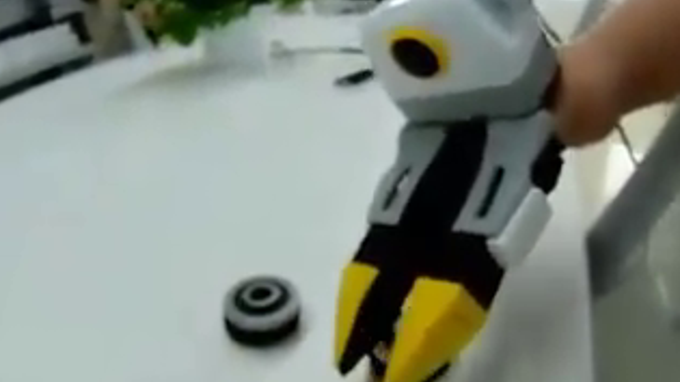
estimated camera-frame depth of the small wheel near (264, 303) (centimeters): 23.9
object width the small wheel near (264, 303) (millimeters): 41
